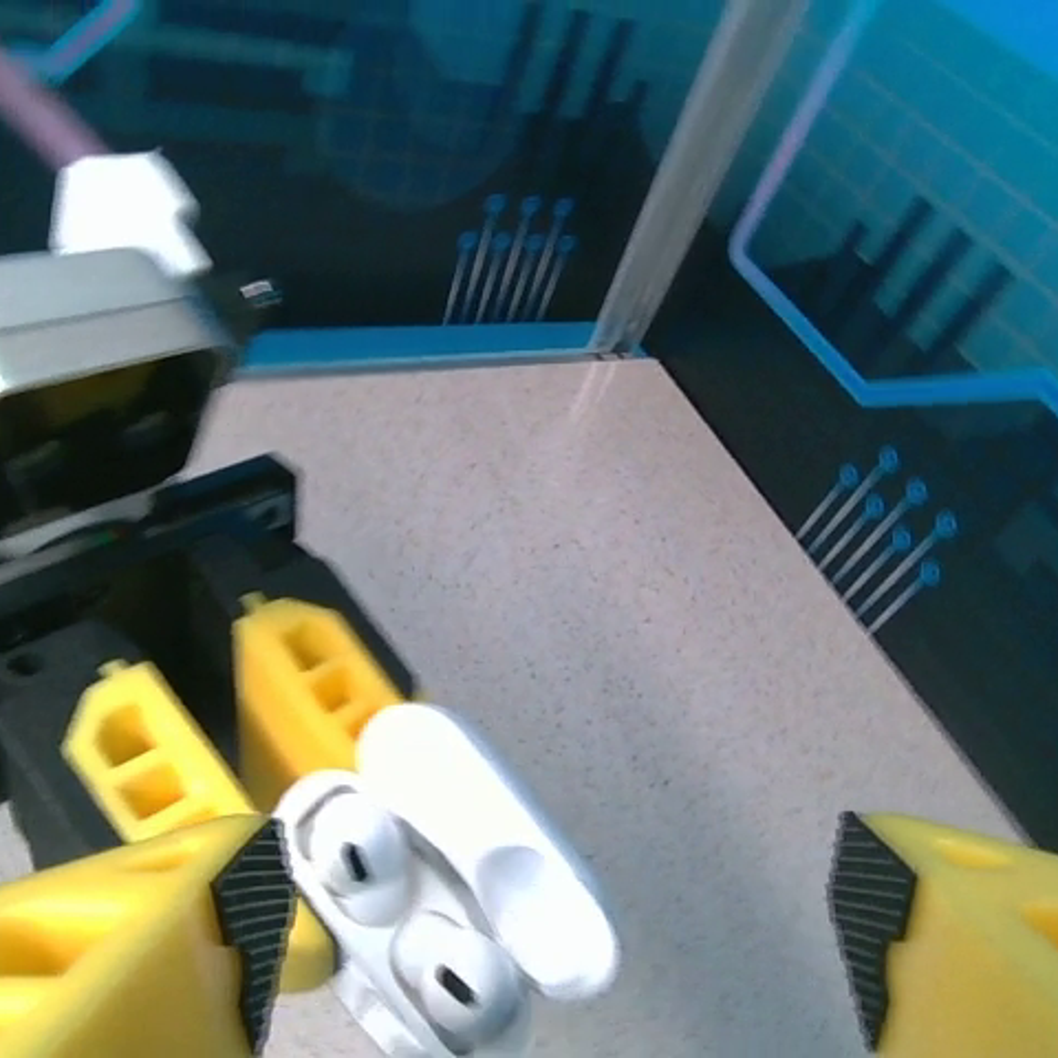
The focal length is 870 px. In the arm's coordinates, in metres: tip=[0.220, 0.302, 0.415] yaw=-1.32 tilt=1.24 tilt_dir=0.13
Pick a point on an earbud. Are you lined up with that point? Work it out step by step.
Earbud: pixel (355, 849)
Where the gripper would land, going straight down: (424, 1013)
Offset right in the picture ≈ -0.015 m
Offset up in the picture ≈ 0.022 m
Picture right, in the arm's axes = (cos(yaw), sin(yaw)) = (cos(-1.32), sin(-1.32)) = (0.248, -0.969)
Picture up, in the arm's axes = (-sin(yaw), cos(yaw)) = (0.969, 0.248)
Move = offset right × picture right + offset up × picture up = -0.015 × (0.248, -0.969) + 0.022 × (0.969, 0.248) = (0.018, 0.020) m
New position = tip + move = (0.220, 0.302) + (0.018, 0.020) = (0.238, 0.322) m
Length of the move = √(0.018² + 0.020²) = 0.027 m
Lined up (within 0.02 m)? 0.027 ≥ 0.02, so no
